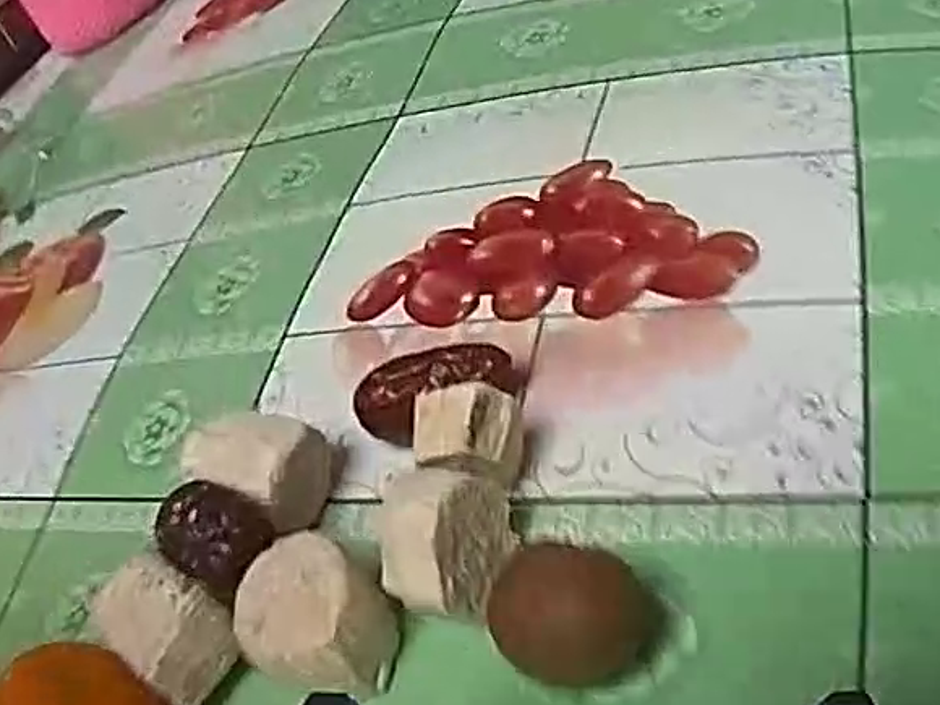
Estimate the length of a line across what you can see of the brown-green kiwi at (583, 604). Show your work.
Actual size: about 2.4 cm
Endpoints: (533, 681), (617, 554)
Size in the image = sqrt((617 - 533)^2 + (681 - 554)^2) = 152 px
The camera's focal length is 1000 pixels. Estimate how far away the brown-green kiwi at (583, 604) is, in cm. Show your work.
Depth = focal length * actual size / size in the image = 1000 * 2.4 / 152 = 15.8 cm
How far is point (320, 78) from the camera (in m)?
0.324
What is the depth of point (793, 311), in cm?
19.5
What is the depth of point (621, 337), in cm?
20.4
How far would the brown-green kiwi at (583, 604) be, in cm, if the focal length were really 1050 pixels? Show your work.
Depth = focal length * actual size / size in the image = 1050 * 2.4 / 152 = 16.6 cm
